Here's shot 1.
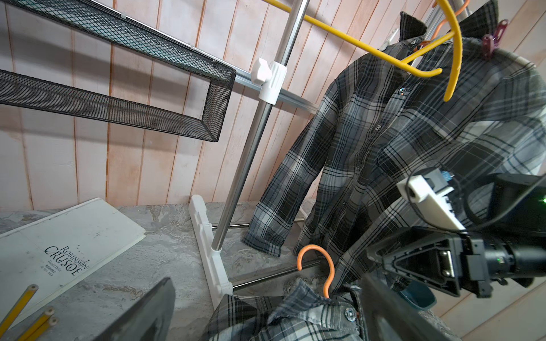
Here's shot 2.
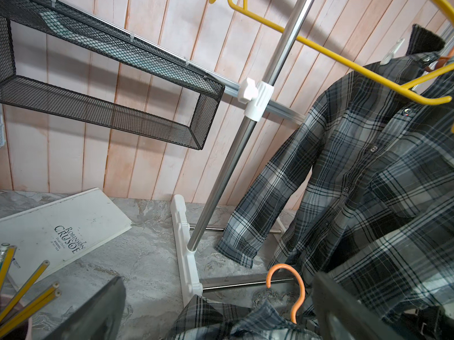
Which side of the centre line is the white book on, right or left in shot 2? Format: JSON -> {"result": "left"}
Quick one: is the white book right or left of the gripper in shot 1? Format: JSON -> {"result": "left"}
